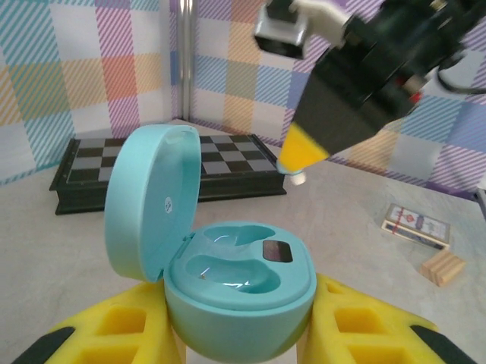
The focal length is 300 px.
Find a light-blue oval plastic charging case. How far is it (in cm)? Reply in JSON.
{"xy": [240, 280], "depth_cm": 7.6}
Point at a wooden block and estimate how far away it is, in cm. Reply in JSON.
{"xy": [444, 265], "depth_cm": 37.7}
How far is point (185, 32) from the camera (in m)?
0.754
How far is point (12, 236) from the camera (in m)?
0.367
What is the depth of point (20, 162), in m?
0.506
